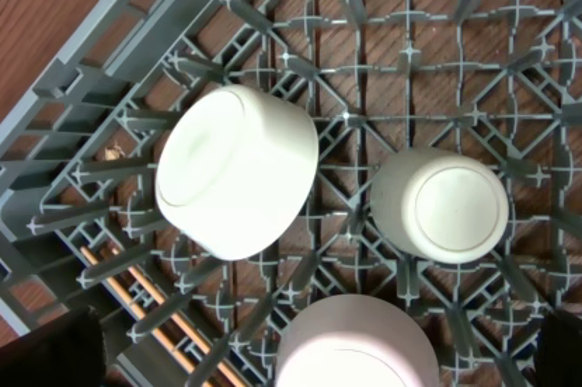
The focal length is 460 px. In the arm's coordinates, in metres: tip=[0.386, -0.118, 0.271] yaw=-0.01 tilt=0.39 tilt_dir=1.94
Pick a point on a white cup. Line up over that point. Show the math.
White cup: pixel (236, 167)
Where the gripper would land: (369, 193)
Offset right in the picture ≈ -0.072 m
Offset up in the picture ≈ 0.022 m
Picture right, in the arm's axes = (cos(yaw), sin(yaw)) = (cos(-0.01), sin(-0.01)) = (1.000, -0.010)
Picture up, in the arm's axes = (-sin(yaw), cos(yaw)) = (0.010, 1.000)
Move = offset right * picture right + offset up * picture up = -0.072 * (1.000, -0.010) + 0.022 * (0.010, 1.000) = (-0.072, 0.023) m
Target = tip + move = (0.386, -0.118) + (-0.072, 0.023) = (0.314, -0.095) m
Length of the move = sqrt((-0.072)^2 + 0.023^2) = 0.076 m
Lined up before moving (within 0.02 m)? 0.076 >= 0.02, so no
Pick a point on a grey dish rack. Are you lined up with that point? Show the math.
Grey dish rack: pixel (59, 239)
Where the gripper would land: (369, 193)
Offset right in the picture ≈ -0.276 m
Offset up in the picture ≈ -0.053 m
Picture right, in the arm's axes = (cos(yaw), sin(yaw)) = (cos(-0.01), sin(-0.01)) = (1.000, -0.010)
Picture up, in the arm's axes = (-sin(yaw), cos(yaw)) = (0.010, 1.000)
Move = offset right * picture right + offset up * picture up = -0.276 * (1.000, -0.010) + (-0.053) * (0.010, 1.000) = (-0.277, -0.050) m
Target = tip + move = (0.386, -0.118) + (-0.277, -0.050) = (0.109, -0.168) m
Length of the move = sqrt((-0.277)^2 + (-0.050)^2) = 0.281 m
Lined up (within 0.02 m)? 0.281 >= 0.02, so no
